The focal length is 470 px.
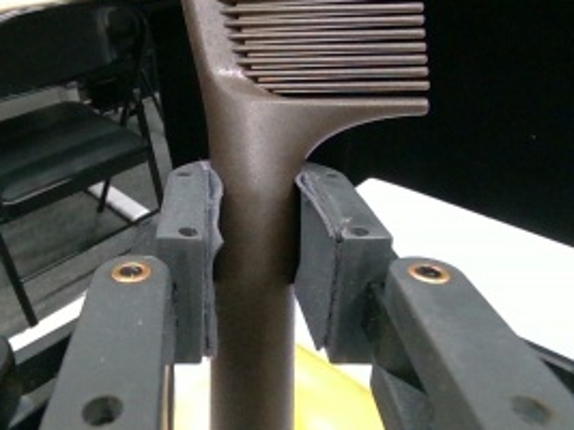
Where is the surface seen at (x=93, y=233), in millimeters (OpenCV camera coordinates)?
(-632, 61, 1458)

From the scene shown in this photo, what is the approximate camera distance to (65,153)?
3.367ft

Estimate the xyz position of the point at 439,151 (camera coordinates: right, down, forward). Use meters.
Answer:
(0.363, -0.154, 1.186)

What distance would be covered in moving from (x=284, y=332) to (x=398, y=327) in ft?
0.12

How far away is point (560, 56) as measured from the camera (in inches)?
38.01

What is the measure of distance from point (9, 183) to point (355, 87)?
3.305 feet

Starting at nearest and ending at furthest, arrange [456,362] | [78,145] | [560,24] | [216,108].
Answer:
[456,362], [216,108], [560,24], [78,145]

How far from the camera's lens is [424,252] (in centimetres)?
43.3

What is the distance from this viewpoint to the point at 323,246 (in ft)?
0.27

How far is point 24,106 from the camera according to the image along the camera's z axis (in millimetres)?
1360

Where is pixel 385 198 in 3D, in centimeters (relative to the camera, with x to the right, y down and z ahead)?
(10.1, -1.7, 50.5)

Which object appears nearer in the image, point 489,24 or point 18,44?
point 18,44

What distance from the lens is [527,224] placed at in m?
1.16

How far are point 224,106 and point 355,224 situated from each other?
3.7 centimetres

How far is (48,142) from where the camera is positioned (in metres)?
1.07

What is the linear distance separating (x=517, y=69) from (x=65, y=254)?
4.167 ft

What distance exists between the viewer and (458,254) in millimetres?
435

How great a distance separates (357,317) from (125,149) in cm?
107.3

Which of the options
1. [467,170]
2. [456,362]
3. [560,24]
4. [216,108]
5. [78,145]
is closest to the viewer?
[456,362]

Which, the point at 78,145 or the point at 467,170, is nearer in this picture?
the point at 78,145

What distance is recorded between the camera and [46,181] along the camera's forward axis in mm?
930

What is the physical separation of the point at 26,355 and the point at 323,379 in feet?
0.51

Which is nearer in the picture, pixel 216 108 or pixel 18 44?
pixel 216 108
